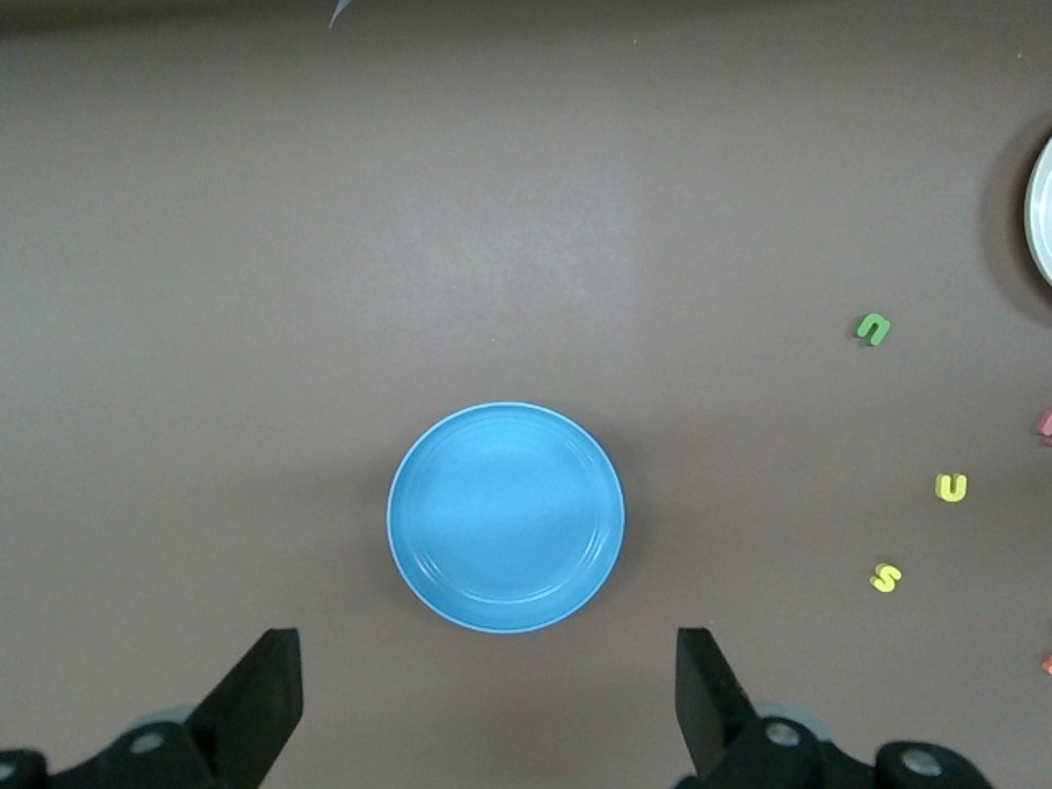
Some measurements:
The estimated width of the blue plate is 8 inches.
